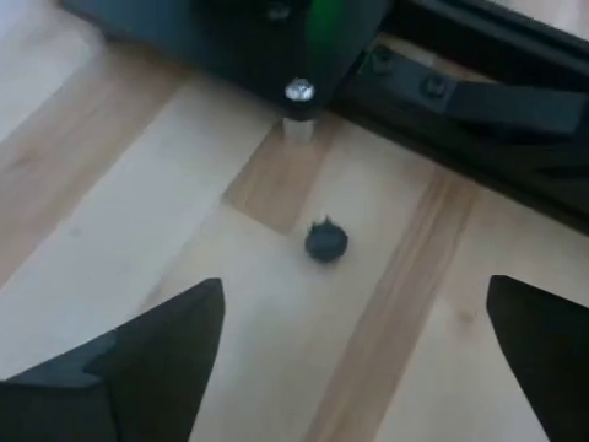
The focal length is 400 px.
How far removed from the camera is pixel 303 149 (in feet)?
0.525

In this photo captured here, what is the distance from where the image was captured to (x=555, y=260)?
0.141 metres

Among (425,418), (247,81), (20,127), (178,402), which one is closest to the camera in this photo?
(178,402)

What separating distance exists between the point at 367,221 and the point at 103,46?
0.460 feet

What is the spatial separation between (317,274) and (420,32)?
0.383ft

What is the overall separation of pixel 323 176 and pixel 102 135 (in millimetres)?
89

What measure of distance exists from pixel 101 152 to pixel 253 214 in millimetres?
66

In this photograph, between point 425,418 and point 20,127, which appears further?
point 20,127

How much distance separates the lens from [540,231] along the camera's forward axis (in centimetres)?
14.5

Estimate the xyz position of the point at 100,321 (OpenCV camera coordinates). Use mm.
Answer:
(-64, 33, 134)

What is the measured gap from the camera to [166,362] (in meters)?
0.075

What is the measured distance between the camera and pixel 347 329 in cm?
13.2

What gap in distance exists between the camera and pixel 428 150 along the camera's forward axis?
0.152 meters

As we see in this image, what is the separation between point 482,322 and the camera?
0.133m

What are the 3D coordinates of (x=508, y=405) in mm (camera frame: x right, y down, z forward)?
(69, 59, 123)

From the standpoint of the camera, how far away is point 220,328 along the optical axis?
10.4cm

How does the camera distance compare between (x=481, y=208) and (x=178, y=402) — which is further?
(x=481, y=208)
